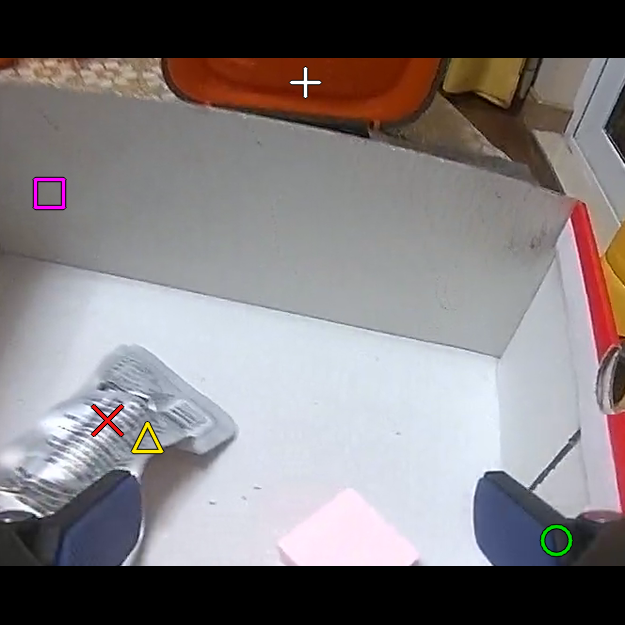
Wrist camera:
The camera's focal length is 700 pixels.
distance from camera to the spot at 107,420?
approximately 28.0 centimeters

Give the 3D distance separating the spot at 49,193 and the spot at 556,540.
approximately 29.7 centimeters

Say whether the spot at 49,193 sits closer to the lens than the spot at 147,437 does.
no

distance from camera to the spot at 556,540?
approximately 9.9 centimeters

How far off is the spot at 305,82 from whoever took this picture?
approximately 45.3 centimeters

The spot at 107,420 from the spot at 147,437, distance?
approximately 1.8 centimeters

